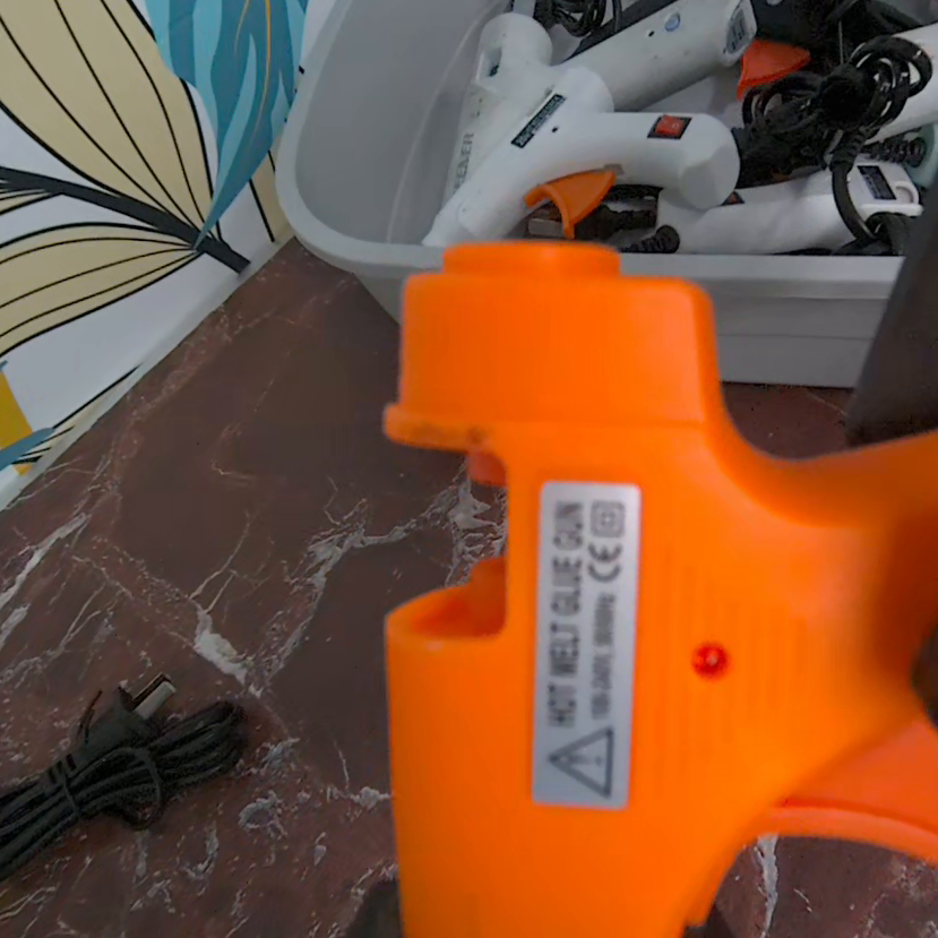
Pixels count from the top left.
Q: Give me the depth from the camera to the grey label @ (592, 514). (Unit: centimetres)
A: 6.7 centimetres
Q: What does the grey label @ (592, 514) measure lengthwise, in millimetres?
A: 28 millimetres
